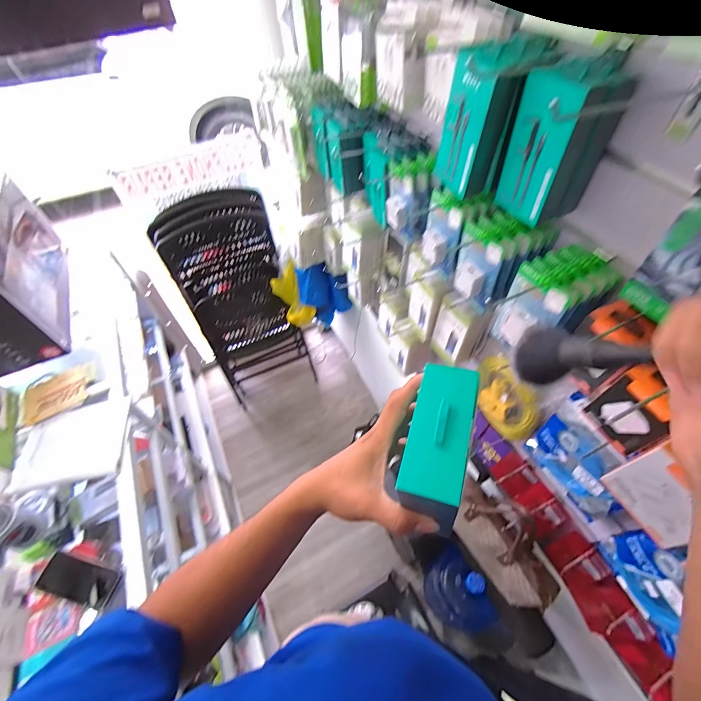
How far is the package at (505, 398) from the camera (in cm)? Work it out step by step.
Edge pixels: (477, 368), (535, 429)
True span ≈ 19.0 cm
Apparent span = √((535 - 477)² + (429 - 368)²) = 84 px
Focal length ≈ 350 px
Distance = focal length × true span / apparent span = 350 × 19.0 / 84 = 79.2 cm
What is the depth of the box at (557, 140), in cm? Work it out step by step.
Edge pixels: (607, 53), (521, 222)
True span ≈ 23.5 cm
Apparent span = √((607 - 521)² + (222 - 53)²) = 190 px
Distance = focal length × true span / apparent span = 350 × 23.5 / 190 = 43.3 cm
